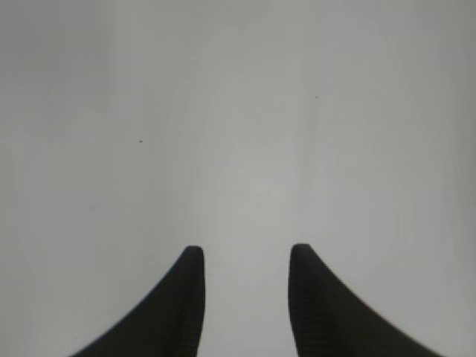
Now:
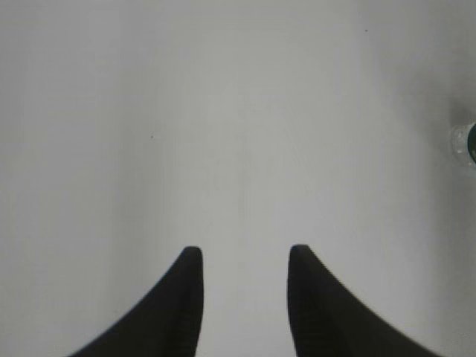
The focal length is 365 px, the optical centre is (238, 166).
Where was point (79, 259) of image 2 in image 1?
[61, 279]
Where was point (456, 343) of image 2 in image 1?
out of view
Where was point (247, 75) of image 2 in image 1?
[283, 31]
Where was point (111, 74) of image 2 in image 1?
[75, 30]
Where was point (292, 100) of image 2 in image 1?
[354, 73]
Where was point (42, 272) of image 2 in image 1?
[21, 291]
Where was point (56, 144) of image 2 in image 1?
[13, 135]
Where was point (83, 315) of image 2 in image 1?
[74, 340]
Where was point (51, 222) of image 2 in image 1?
[22, 234]
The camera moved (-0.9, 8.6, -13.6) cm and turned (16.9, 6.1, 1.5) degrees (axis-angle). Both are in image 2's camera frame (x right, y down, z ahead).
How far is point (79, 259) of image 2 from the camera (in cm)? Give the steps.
In image 1: (61, 279)
Lens distortion: small
Without the rotation = (61, 279) rotated by (-16.9, -6.1, -1.5) degrees = (-19, 433)
Disparity in y = 433 - 259 = 174 px
Pixels from centre = 433 - 166 = 267 px
Depth = (focal length * move down - pixels from centre * move ahead) / disparity = (365 * 8.6 - 267 * (-13.6)) / 174 = (3139 - (-3631.2)) / 174 = 6770.2 / 174 = 38.9 cm
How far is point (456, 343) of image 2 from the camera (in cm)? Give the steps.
In image 1: out of view, so can't triangulate
Depth by eye: about 39.4 cm
